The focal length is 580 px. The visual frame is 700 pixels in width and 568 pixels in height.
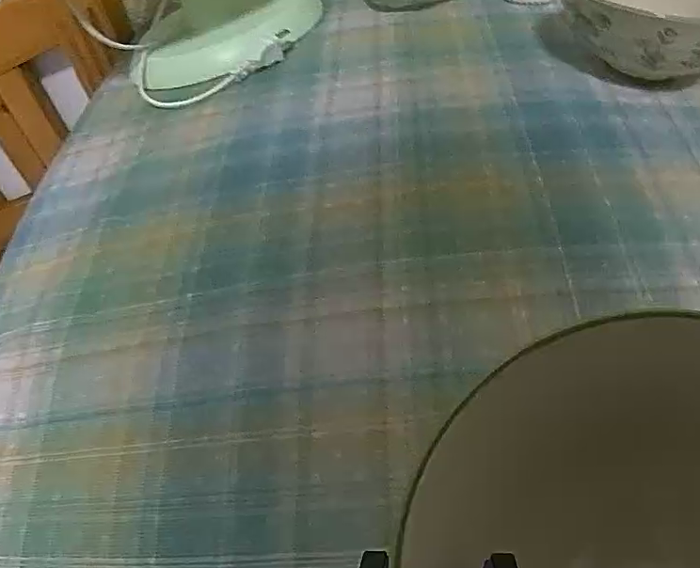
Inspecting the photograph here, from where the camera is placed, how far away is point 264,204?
311mm

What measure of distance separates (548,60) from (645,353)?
300mm

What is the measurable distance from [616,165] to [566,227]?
0.060 meters

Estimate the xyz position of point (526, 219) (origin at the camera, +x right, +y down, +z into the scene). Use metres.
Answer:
(0.083, -0.033, 0.268)

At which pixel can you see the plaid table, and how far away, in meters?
(334, 231), 0.286 meters

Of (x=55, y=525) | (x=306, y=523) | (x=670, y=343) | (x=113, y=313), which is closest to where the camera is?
(x=670, y=343)

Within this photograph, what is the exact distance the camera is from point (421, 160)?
0.310 metres

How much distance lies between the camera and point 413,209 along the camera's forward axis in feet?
0.936

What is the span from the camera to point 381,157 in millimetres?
318

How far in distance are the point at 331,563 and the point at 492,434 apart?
9.5cm

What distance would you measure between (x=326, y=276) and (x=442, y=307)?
5.7 centimetres

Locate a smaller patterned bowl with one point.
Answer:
(649, 10)

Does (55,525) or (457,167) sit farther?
(457,167)

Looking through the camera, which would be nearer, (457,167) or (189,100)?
(457,167)

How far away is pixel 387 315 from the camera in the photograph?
0.246 metres

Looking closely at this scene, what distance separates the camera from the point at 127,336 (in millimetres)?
272

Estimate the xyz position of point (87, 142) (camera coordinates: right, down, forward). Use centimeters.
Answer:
(-20.5, -11.9, 41.4)

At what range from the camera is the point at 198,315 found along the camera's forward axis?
10.60 inches

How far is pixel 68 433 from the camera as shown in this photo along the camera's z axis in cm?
24.3
